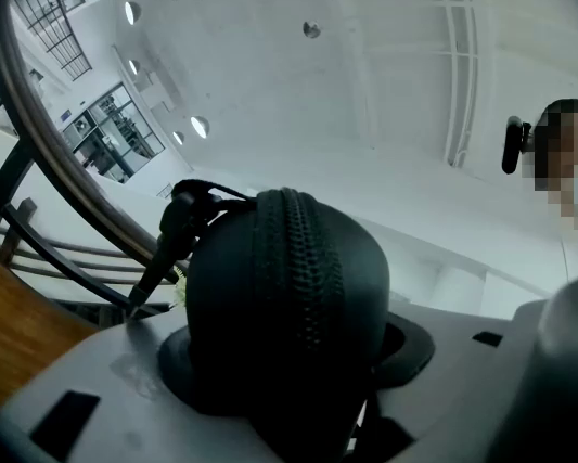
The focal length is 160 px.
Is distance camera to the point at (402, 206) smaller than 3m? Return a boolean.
True
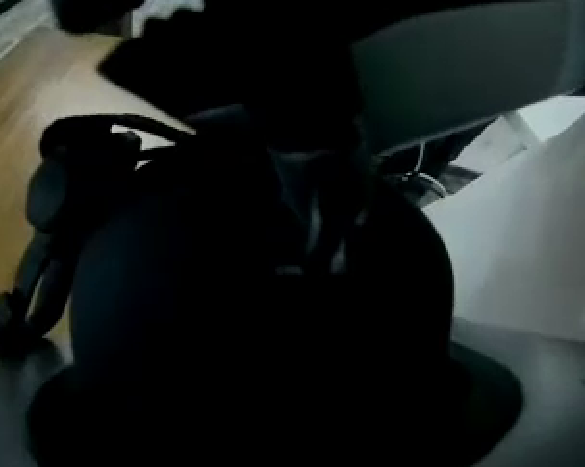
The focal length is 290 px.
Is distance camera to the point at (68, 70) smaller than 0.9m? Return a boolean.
True
